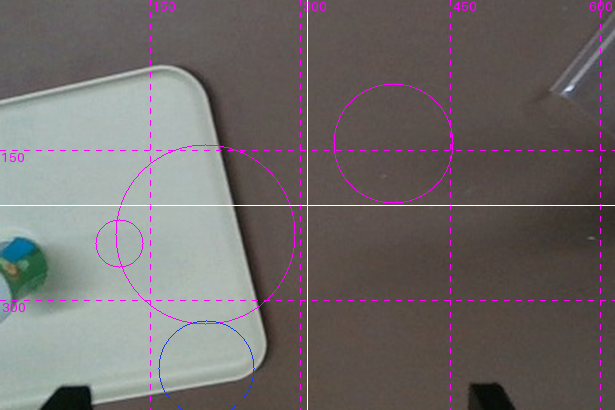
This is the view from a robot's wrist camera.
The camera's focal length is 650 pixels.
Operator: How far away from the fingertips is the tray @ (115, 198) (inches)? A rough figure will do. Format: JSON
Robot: {"answer_in": 16}
